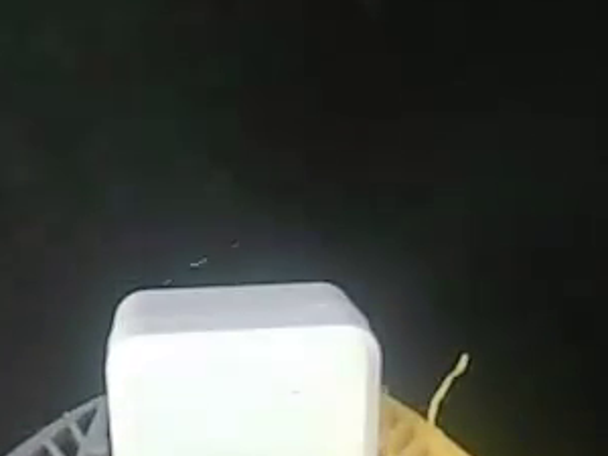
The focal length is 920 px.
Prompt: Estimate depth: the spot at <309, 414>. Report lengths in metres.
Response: about 0.114 metres

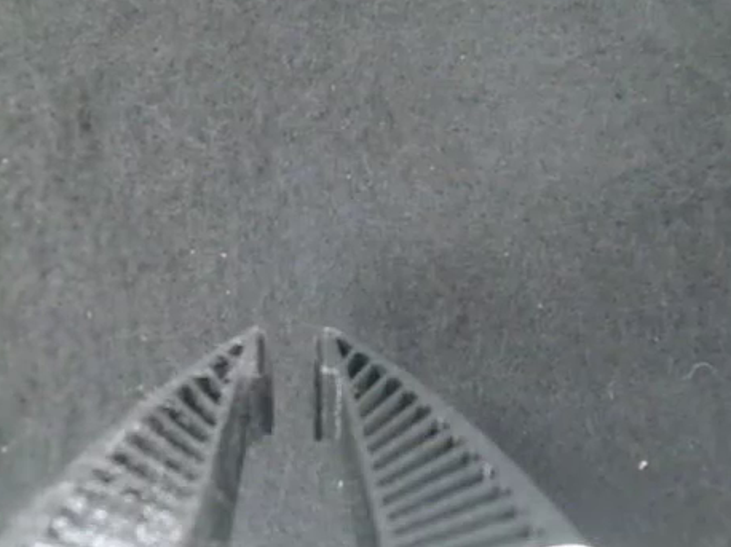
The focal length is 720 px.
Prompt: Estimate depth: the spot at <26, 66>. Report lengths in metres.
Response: about 0.173 metres

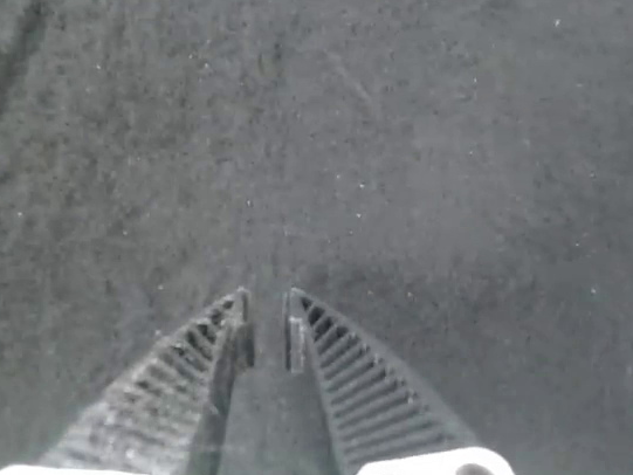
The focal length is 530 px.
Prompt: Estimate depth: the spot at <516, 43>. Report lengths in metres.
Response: about 0.162 metres

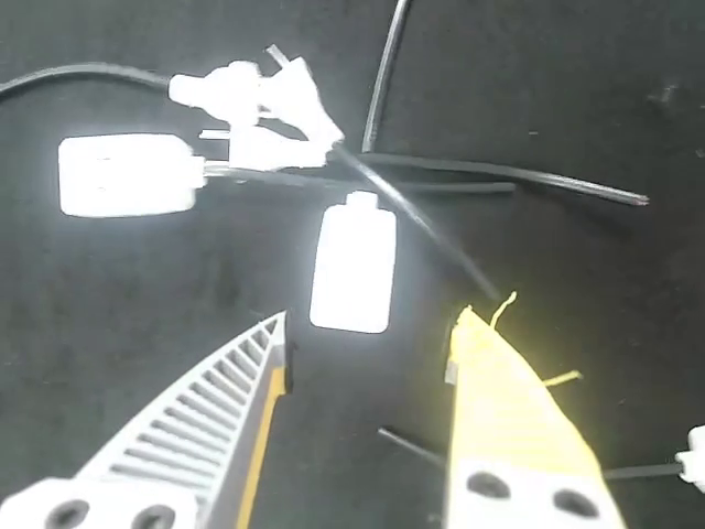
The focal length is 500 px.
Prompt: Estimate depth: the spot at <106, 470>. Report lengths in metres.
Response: about 0.078 metres

